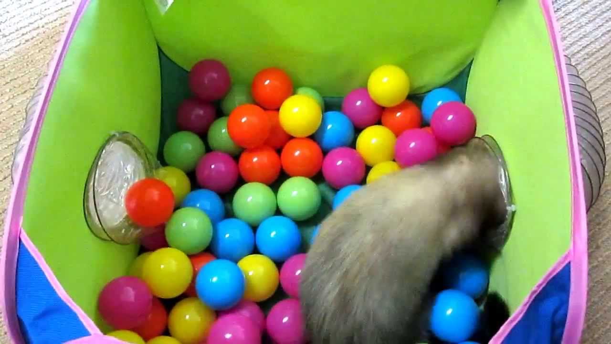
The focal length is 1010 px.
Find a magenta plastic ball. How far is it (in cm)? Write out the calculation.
Position in the image: (125, 302)
Edges: (101, 315), (148, 289)
Size in pixels = sqrt((148 - 101)^2 + (315 - 289)^2) = 54 px
Real size ≈ 6.4 cm
Distance = focal length * real size / size in pixels = 1010 * 6.4 / 54 = 119.7 cm
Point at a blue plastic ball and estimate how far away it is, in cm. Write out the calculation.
Position in the image: (454, 316)
Edges: (451, 289), (456, 342)
Size in pixels = sqrt((456 - 451)^2 + (342 - 289)^2) = 53 px
Real size ≈ 6.8 cm
Distance = focal length * real size / size in pixels = 1010 * 6.8 / 53 = 129.6 cm
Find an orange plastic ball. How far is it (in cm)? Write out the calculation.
Position in the image: (149, 202)
Edges: (125, 206), (173, 198)
Size in pixels = sqrt((173 - 125)^2 + (206 - 198)^2) = 49 px
Real size ≈ 6.3 cm
Distance = focal length * real size / size in pixels = 1010 * 6.3 / 49 = 129.9 cm
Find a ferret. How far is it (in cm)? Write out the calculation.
Position in the image: (399, 246)
Edges: (309, 334), (496, 152)
Size in pixels = sqrt((496 - 309)^2 + (334 - 152)^2) = 261 px
Real size ≈ 31.6 cm
Distance = focal length * real size / size in pixels = 1010 * 31.6 / 261 = 122.3 cm
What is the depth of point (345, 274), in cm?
117.5
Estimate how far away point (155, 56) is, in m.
1.437
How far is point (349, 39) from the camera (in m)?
1.413
